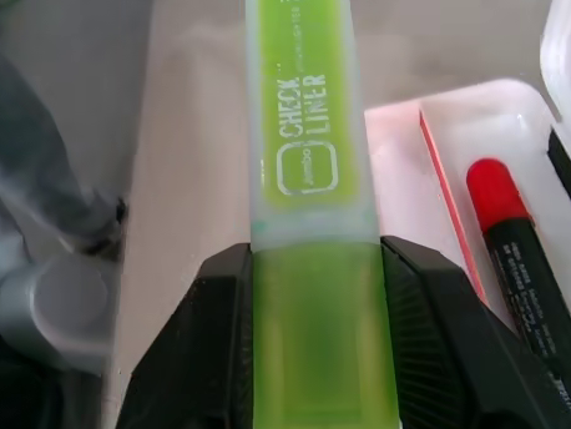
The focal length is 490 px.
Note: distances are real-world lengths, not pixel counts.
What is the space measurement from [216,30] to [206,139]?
3.75 inches

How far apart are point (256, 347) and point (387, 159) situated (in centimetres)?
16.8

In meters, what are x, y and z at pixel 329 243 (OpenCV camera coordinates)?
(0.008, 0.005, 0.092)

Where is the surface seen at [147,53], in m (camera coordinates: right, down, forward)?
(-0.093, -0.109, 0.329)

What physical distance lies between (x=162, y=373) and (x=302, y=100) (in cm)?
6.4

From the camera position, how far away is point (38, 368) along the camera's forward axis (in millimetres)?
368

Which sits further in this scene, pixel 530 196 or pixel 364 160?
pixel 530 196

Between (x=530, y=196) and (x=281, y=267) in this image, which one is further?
(x=530, y=196)

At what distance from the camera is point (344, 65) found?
0.356 feet

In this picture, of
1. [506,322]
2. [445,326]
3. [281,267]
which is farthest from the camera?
[506,322]

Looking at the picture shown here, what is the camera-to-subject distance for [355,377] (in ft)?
0.273

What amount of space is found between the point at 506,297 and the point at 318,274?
0.128 meters

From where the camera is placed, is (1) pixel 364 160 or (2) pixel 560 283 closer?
(1) pixel 364 160

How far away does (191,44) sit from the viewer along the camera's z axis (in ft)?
1.060

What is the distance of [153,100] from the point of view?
30.2 cm

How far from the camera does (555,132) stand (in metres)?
0.215

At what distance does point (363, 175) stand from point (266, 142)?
0.021 metres

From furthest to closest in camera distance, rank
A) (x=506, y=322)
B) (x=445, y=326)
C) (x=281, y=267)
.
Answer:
(x=506, y=322), (x=281, y=267), (x=445, y=326)

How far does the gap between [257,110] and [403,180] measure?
139 mm

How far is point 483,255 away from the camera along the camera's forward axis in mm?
206

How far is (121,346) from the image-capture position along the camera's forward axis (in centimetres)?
22.4

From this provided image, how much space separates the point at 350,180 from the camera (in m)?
0.097

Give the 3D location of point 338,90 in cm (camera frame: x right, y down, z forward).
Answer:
(1.1, -2.6, 10.5)
